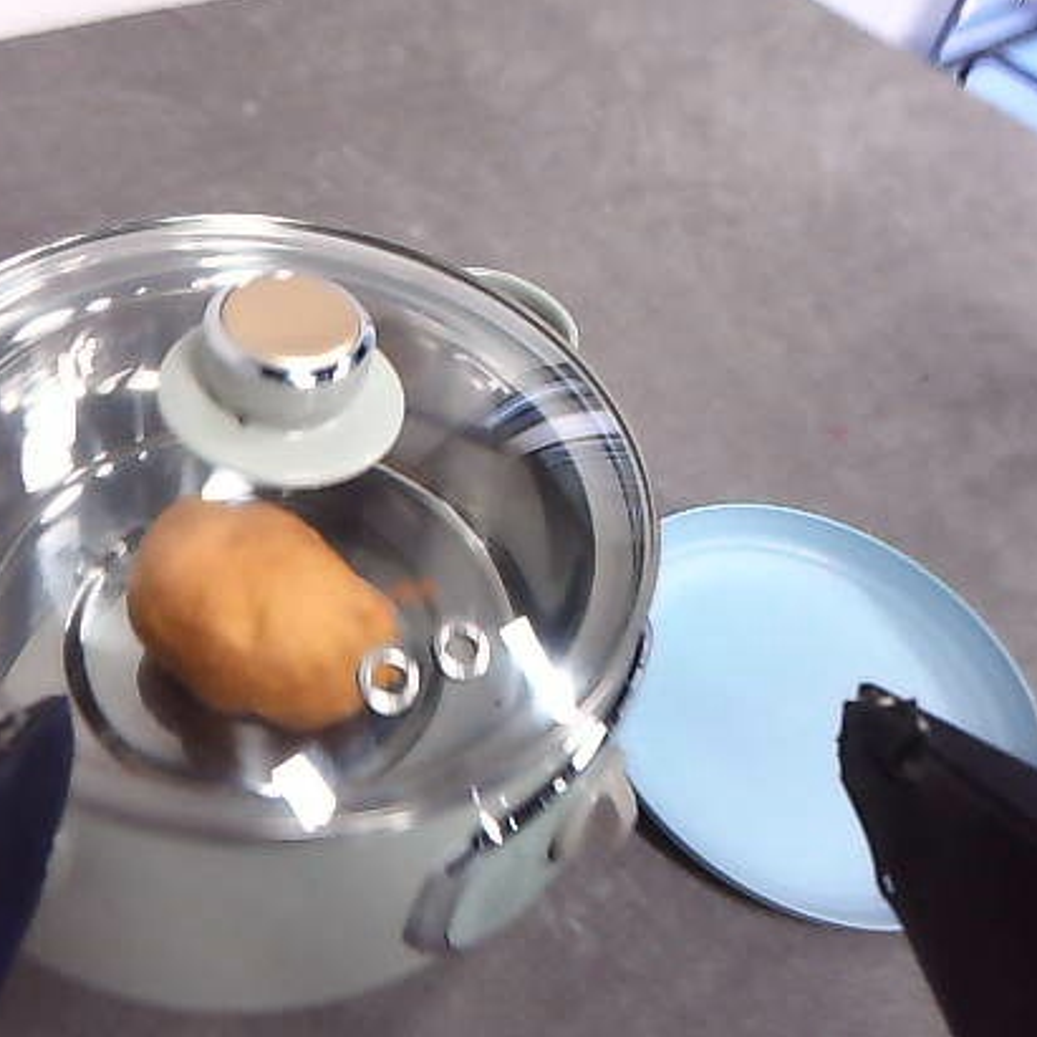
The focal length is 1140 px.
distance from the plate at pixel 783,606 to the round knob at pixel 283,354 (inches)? 12.3 inches
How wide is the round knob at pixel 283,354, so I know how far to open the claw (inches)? 1.8 inches
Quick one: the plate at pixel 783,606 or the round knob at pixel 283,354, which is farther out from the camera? the plate
